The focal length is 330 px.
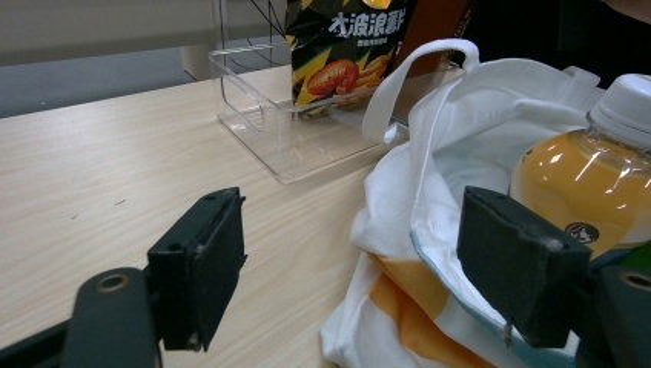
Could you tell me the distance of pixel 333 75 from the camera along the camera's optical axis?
37.8 centimetres

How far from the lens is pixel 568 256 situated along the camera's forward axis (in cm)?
6.4

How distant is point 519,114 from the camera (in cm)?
28.0

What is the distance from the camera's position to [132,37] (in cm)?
134.6

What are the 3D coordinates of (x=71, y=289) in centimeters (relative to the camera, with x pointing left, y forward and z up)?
(16.5, 21.5, -6.8)

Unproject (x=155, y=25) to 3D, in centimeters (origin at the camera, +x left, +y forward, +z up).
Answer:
(70.3, 137.3, 66.1)

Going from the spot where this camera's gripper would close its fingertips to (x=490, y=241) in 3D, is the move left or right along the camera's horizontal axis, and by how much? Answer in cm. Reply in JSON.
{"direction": "right", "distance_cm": 3.2}

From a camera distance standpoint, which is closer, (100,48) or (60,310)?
(60,310)

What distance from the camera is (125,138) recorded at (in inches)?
13.80

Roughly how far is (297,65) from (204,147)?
0.459 feet

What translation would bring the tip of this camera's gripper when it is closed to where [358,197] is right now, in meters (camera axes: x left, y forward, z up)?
(-0.022, 0.203, -0.005)

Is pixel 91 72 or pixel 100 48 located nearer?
pixel 100 48

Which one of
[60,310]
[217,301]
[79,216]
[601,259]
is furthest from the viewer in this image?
[79,216]

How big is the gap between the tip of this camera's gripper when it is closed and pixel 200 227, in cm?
5.5

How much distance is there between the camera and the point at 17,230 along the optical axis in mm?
245

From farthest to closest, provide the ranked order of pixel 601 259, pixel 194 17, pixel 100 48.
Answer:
pixel 194 17 → pixel 100 48 → pixel 601 259

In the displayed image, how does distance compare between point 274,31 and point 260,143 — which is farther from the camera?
point 274,31

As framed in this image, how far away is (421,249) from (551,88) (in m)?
0.242

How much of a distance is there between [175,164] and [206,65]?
1.627 m

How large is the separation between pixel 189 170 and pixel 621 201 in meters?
0.312

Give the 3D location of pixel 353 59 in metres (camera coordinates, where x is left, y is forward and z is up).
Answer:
(-0.032, 0.368, 0.139)

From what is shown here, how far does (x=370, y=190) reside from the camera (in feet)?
0.717

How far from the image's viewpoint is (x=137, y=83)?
6.102ft

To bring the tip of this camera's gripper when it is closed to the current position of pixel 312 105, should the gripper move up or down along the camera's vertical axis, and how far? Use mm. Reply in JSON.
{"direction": "up", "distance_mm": 75}

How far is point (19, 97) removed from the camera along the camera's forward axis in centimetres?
160.5

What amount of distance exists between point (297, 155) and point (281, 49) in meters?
0.148

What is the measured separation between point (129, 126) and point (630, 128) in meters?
0.414
